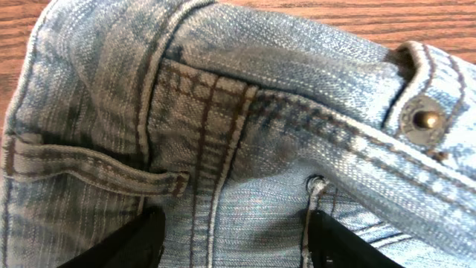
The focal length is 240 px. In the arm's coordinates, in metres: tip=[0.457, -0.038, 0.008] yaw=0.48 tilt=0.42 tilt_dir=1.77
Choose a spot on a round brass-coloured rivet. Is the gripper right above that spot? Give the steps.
Round brass-coloured rivet: at (425, 119)
Going straight down, the gripper lands at: (235, 214)
Gap right in the image ≈ 0.055 m
Gap up in the image ≈ 0.040 m
Image right, in the arm's axes = (cos(yaw), sin(yaw)) = (cos(0.48), sin(0.48)) = (0.887, 0.462)
Image up, in the arm's axes = (-sin(yaw), cos(yaw)) = (-0.462, 0.887)
Move = gap right * image right + gap up * image up = 0.055 * (0.887, 0.462) + 0.040 * (-0.462, 0.887) = (0.030, 0.061) m
New position = tip + move = (0.457, -0.038) + (0.030, 0.061) = (0.487, 0.023) m
Distance to move = sqrt(0.030^2 + 0.061^2) = 0.068 m
Lined up (within 0.02 m)? 0.068 >= 0.02, so no
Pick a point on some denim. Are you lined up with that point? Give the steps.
Denim: at (207, 109)
Going straight down, the gripper lands at: (235, 214)
Gap right in the image ≈ -0.011 m
Gap up in the image ≈ 0.043 m
Image right, in the arm's axes = (cos(yaw), sin(yaw)) = (cos(0.48), sin(0.48)) = (0.887, 0.462)
Image up, in the arm's axes = (-sin(yaw), cos(yaw)) = (-0.462, 0.887)
Move = gap right * image right + gap up * image up = -0.011 * (0.887, 0.462) + 0.043 * (-0.462, 0.887) = (-0.030, 0.033) m
New position = tip + move = (0.457, -0.038) + (-0.030, 0.033) = (0.427, -0.005) m
Distance to move = sqrt((-0.030)^2 + 0.033^2) = 0.045 m
Lined up (within 0.02 m)? 0.045 >= 0.02, so no
